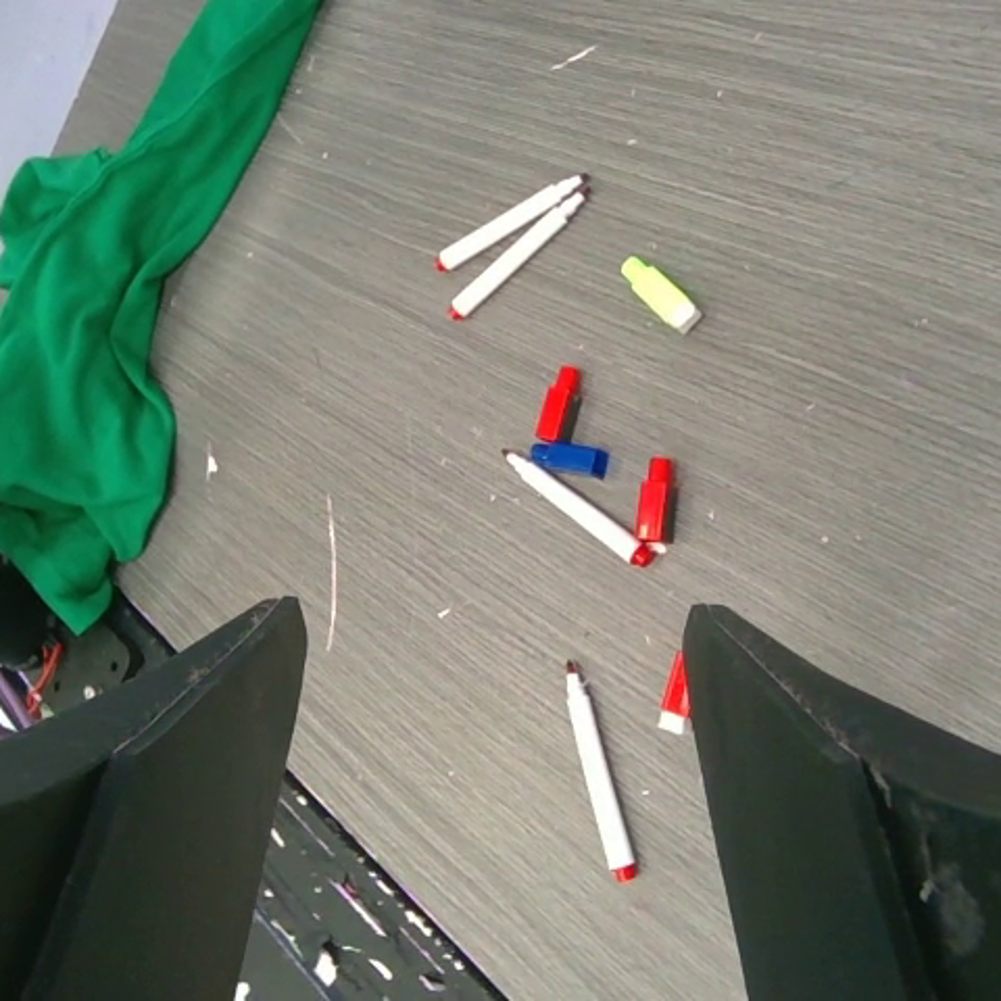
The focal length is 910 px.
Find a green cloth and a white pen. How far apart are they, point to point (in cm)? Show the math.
Green cloth: at (46, 449), depth ≈ 52.3 cm
White pen: at (551, 197), depth ≈ 41.3 cm
Offset in the image plane ≈ 30.8 cm
Depth offset = 52.3 - 41.3 = 11.0 cm
Distance = √(offset in the image plane² + depth offset²) = √(30.8² + 11.0²) = 32.7 cm
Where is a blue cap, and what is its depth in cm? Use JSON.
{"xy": [564, 457], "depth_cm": 38.0}
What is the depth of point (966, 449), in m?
0.310
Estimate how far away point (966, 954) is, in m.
0.060
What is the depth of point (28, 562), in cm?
52.2
